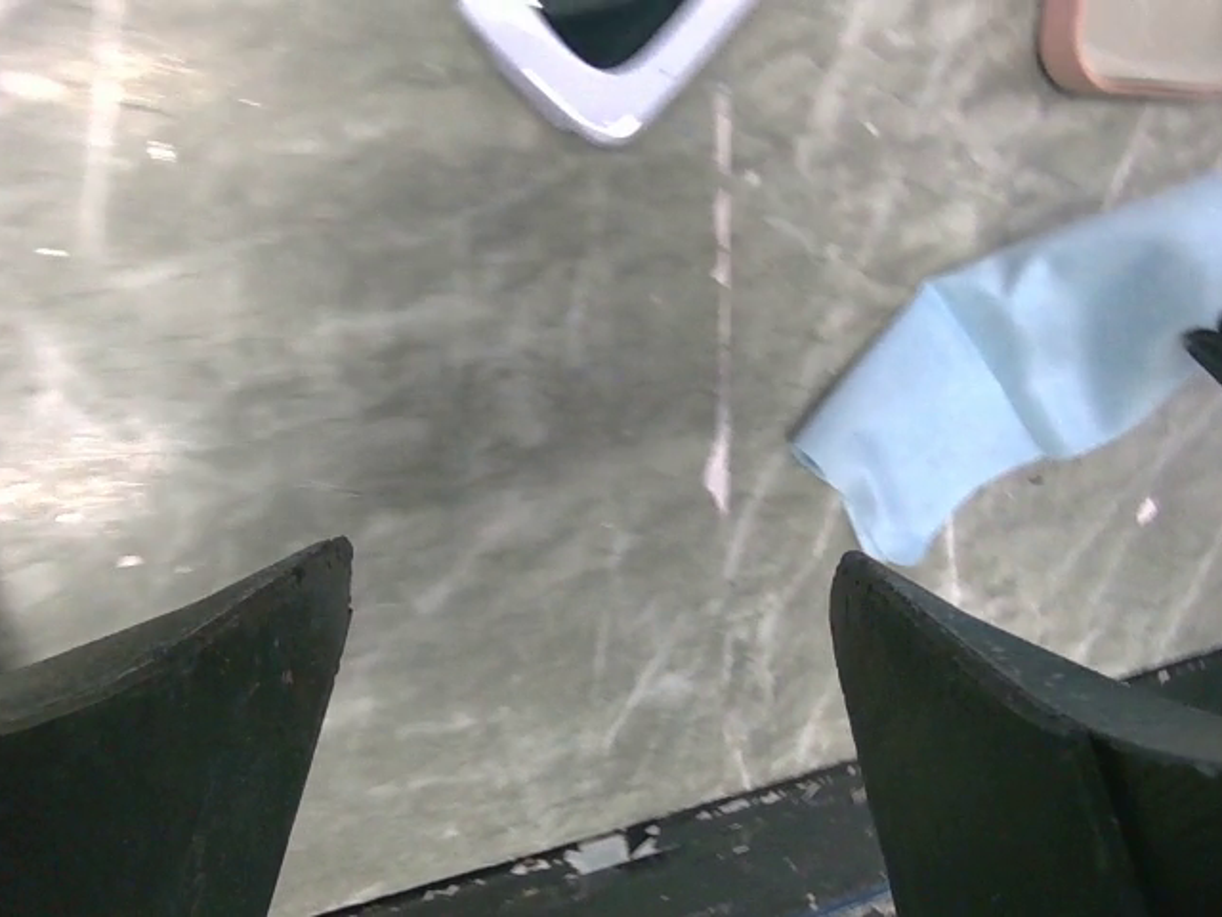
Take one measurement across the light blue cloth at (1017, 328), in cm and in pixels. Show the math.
Physical size ≈ 6.4 cm
Edge pixels: (976, 262), (1091, 447)
Size in the image = √((1091 − 976)² + (447 − 262)²) = 218 px
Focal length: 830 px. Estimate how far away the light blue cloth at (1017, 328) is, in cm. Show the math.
Depth = focal length × physical size ÷ size in the image = 830 × 6.4 ÷ 218 = 24.4 cm
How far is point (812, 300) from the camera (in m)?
0.225
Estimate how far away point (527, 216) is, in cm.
19.3
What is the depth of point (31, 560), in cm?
18.0
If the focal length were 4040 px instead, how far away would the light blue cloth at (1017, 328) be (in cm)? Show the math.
Depth = focal length × physical size ÷ size in the image = 4040 × 6.4 ÷ 218 = 118.6 cm
